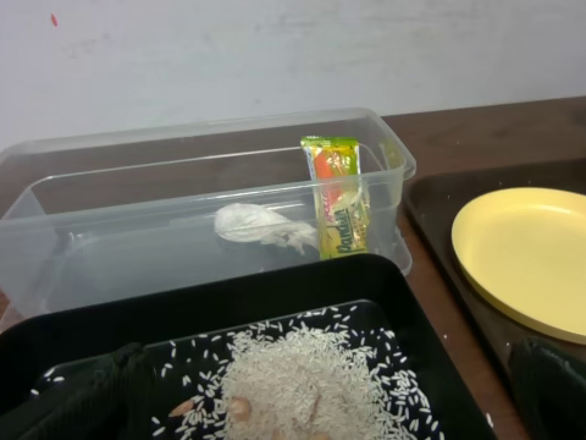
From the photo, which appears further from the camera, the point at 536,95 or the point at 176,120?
the point at 536,95

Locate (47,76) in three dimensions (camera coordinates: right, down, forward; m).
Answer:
(-0.309, -0.181, 0.526)

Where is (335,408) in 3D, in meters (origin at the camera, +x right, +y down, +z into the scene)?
(0.025, 0.112, 0.232)

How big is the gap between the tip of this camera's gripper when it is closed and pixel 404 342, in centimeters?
18.7

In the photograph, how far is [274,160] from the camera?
1.249 ft

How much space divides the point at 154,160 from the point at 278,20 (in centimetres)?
27.3

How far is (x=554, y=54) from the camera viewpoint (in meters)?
0.578

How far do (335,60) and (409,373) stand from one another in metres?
0.441

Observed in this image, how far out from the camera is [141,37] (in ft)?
1.678

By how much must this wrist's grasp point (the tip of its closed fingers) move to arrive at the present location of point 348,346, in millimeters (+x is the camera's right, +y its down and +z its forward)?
(31, 54, 177)

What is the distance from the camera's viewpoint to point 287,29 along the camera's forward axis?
0.523 meters

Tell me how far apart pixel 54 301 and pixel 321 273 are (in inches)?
7.58

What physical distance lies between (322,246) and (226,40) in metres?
0.350

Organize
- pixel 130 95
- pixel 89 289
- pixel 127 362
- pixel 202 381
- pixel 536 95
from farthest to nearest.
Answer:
pixel 536 95
pixel 130 95
pixel 89 289
pixel 202 381
pixel 127 362

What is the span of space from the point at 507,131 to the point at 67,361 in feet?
1.860

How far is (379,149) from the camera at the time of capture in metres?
0.330

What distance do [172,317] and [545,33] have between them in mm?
640

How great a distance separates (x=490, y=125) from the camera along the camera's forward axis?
1.818 feet

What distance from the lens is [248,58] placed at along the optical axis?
53.7 cm

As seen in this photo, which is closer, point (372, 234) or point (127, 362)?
point (127, 362)

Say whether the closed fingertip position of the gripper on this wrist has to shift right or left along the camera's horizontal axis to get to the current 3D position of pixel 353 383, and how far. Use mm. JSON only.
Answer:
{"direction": "right", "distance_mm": 30}

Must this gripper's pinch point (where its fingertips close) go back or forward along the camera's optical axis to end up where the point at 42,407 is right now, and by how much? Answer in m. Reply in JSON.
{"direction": "back", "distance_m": 0.025}

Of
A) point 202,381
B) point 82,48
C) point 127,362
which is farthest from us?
point 82,48

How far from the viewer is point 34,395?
0.868ft

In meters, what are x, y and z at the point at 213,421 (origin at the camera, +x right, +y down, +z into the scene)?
(-0.047, 0.118, 0.237)

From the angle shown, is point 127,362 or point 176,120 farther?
point 176,120

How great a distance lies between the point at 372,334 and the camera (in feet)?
0.912
